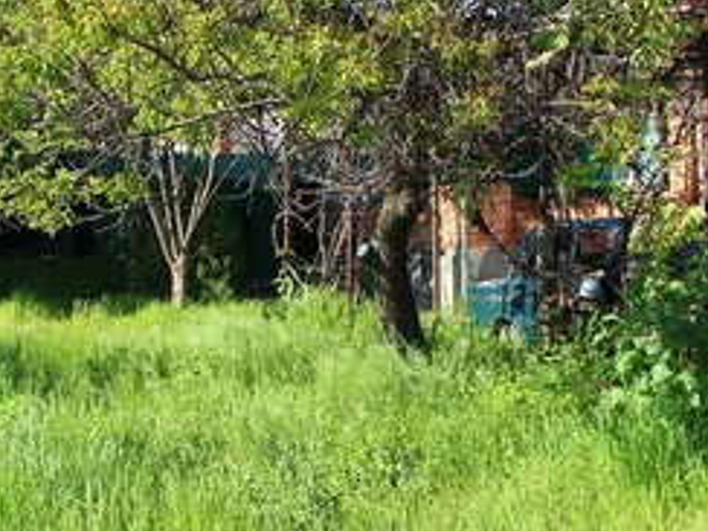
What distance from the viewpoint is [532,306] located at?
11.7m

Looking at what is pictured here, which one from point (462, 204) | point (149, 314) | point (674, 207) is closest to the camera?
point (674, 207)

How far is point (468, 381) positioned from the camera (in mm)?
8856

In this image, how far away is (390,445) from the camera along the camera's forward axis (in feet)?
24.3

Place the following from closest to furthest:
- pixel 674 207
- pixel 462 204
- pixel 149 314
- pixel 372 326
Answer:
pixel 674 207, pixel 462 204, pixel 372 326, pixel 149 314

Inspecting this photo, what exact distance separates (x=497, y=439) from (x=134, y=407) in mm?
2568

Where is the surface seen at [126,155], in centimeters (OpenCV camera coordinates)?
(-166, -80, 971)

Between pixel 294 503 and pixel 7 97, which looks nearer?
pixel 294 503

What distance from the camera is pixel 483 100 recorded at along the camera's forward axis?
7.60m

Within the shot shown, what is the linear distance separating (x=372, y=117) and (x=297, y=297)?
25.2 ft

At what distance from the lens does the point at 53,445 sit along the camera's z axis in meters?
7.10

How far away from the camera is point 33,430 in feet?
24.1

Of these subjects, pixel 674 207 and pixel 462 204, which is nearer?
pixel 674 207

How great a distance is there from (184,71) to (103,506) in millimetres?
2634

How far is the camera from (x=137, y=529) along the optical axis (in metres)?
5.91

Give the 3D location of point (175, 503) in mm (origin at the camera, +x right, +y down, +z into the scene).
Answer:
(-821, 1092, 6189)

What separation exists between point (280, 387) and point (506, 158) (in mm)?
2233

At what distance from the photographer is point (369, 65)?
23.3 feet

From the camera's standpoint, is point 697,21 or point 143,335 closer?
point 697,21

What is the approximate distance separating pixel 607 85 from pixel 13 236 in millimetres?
22208

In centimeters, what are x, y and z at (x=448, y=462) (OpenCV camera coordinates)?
(49, 103, 713)

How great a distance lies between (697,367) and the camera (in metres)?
6.83

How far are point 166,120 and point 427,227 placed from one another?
1156 cm
